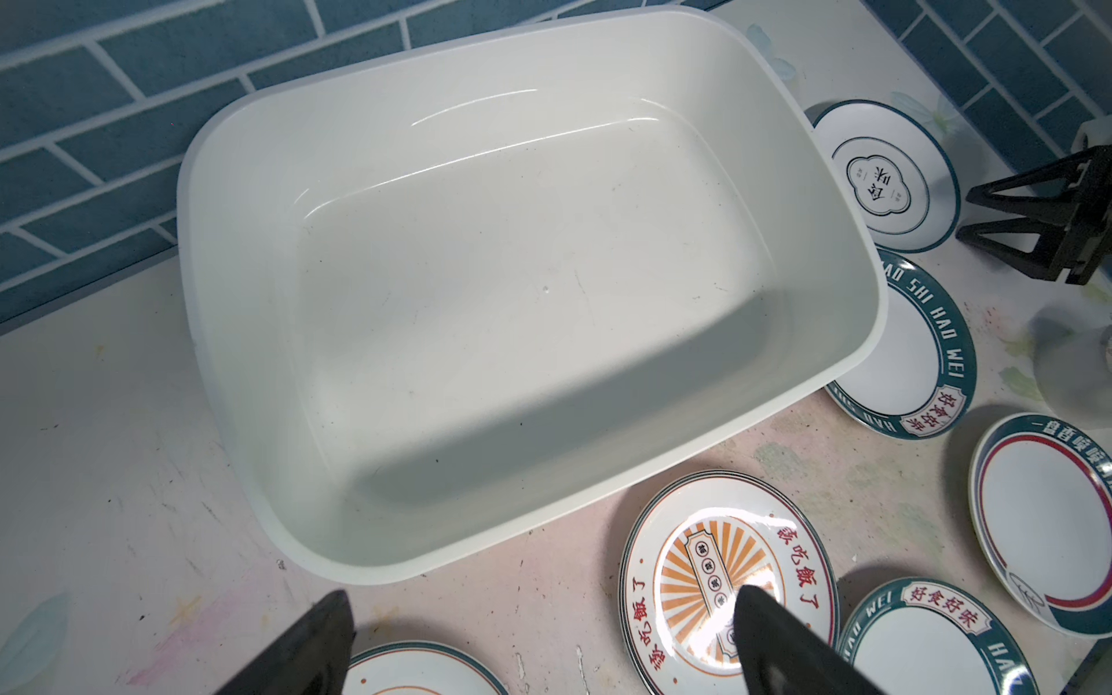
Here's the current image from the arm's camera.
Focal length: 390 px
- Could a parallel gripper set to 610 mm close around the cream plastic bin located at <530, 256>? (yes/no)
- Yes.
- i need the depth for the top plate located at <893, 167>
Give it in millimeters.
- 445 mm.
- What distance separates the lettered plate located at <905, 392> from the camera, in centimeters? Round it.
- 38 cm.
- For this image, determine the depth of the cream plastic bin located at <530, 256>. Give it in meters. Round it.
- 0.36 m.
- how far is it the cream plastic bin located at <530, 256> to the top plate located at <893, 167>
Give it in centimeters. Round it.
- 44 cm.
